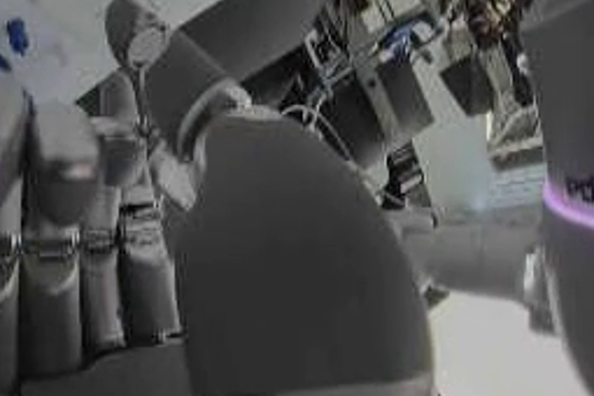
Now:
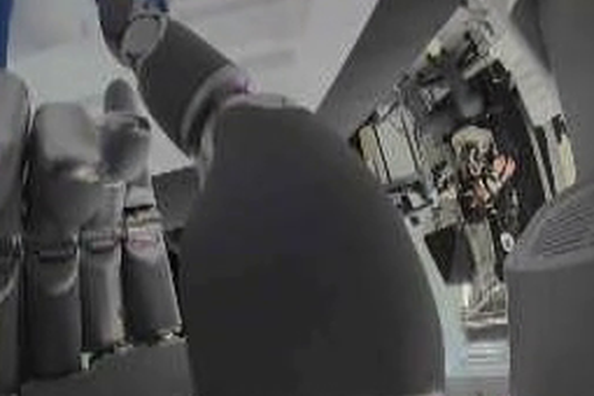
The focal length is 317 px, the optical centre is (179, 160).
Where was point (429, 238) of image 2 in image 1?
[445, 73]
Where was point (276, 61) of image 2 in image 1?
out of view
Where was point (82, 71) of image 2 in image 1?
out of view
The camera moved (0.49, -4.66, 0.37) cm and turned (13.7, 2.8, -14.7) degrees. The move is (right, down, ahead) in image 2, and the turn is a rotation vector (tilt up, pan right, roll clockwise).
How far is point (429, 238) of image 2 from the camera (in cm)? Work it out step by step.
Same point in image 1: (445, 73)
Lens distortion: too large to triangulate
Depth ≈ 217.2 cm
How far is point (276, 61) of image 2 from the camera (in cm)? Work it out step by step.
Same point in image 1: out of view, so can't triangulate
Depth ≈ 19.7 cm
